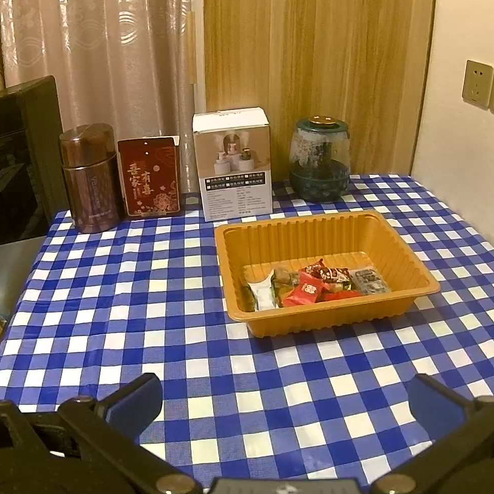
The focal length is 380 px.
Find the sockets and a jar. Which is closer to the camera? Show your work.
Sockets: pixel (493, 90), depth ≈ 56.2 cm
Jar: pixel (320, 161), depth ≈ 69.8 cm
Depths: 56.2 < 69.8
Answer: sockets
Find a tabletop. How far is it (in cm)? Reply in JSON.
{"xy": [120, 289], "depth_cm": 53.6}
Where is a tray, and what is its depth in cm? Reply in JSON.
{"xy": [326, 319], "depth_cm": 47.3}
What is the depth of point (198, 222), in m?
0.70
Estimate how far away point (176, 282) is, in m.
0.56
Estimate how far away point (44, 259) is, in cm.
58.4
